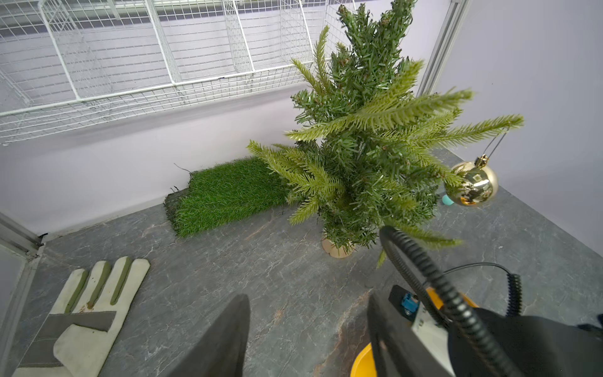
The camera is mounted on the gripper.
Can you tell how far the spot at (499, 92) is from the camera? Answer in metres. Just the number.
0.59
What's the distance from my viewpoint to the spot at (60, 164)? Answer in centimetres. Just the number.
43
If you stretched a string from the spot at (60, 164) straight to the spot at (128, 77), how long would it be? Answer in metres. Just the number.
0.23
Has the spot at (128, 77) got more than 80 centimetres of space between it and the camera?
No
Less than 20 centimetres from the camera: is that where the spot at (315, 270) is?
No
